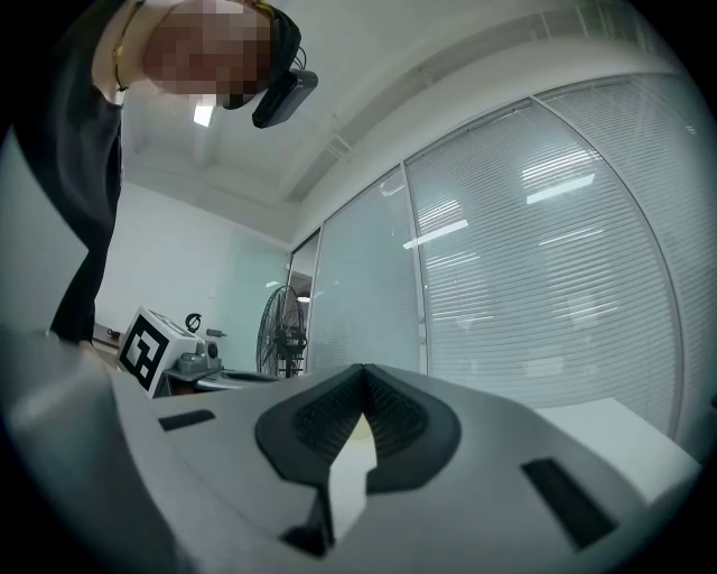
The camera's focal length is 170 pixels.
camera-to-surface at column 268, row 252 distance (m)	2.3
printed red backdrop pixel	no printed red backdrop in view
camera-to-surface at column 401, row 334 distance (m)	0.8
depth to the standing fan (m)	1.1
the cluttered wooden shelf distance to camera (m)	can't see any cluttered wooden shelf
